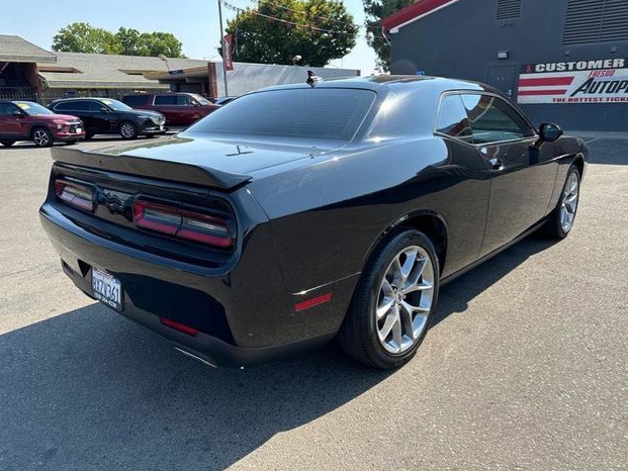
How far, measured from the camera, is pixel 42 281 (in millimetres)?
3876

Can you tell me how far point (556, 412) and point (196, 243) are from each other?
189 cm

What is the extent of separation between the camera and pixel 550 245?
461cm

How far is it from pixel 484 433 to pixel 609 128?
17203mm

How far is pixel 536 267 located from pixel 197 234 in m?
3.23

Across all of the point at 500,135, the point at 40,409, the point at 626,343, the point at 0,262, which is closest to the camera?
the point at 40,409

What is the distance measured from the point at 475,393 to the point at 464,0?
1919 centimetres

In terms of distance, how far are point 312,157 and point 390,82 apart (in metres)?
1.18

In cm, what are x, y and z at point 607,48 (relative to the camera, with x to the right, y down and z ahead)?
(964, -617, 1491)

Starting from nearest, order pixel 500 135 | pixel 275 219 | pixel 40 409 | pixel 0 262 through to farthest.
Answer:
pixel 275 219
pixel 40 409
pixel 500 135
pixel 0 262

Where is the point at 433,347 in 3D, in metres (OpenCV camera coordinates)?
(0.74, 0.69, 2.80)

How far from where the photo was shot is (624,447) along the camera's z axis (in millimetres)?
1974

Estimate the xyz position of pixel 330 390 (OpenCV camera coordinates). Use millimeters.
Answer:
(86, 826, 2403)

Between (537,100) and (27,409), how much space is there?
742 inches

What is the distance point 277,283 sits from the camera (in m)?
1.88

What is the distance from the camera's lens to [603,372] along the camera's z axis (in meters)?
2.50

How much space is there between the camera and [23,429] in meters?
2.12

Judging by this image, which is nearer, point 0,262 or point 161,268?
point 161,268

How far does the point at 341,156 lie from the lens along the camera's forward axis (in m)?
2.24

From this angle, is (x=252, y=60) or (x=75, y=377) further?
(x=252, y=60)

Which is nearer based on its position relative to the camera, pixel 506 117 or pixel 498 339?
pixel 498 339

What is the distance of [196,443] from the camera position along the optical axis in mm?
2037

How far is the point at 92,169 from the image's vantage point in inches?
97.6
